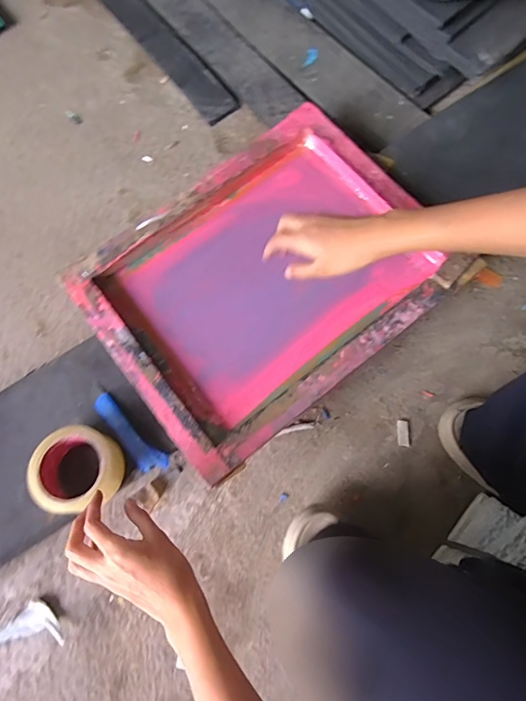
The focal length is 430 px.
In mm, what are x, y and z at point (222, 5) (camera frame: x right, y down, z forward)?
(-77, -638, 813)

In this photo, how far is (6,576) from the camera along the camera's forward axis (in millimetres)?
546

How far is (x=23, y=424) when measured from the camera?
22.05 inches

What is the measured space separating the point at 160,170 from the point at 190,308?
0.30m

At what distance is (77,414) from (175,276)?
9.21 inches

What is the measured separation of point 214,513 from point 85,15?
948 millimetres

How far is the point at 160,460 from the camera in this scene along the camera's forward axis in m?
0.53

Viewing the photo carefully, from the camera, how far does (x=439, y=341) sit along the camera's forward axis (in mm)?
652

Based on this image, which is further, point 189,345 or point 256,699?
point 189,345

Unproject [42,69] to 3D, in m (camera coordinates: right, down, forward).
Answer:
(-0.412, -0.523, 0.805)

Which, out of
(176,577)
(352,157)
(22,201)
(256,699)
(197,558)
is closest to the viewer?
(256,699)

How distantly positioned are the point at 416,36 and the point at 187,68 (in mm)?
388

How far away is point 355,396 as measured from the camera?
2.073 feet

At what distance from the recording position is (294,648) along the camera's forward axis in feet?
1.74

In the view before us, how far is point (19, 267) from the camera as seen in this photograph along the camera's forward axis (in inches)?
27.11

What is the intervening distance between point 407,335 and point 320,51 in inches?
21.33

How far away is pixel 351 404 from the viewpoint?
628 mm

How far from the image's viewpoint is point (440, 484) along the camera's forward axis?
597 mm

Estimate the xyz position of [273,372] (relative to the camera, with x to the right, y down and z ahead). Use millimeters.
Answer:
(15, 33, 599)

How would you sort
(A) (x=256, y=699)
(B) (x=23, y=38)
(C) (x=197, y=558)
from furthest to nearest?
(B) (x=23, y=38), (C) (x=197, y=558), (A) (x=256, y=699)

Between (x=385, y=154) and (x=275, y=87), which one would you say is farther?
(x=275, y=87)

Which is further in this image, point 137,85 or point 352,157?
point 137,85

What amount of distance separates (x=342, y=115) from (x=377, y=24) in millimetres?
166
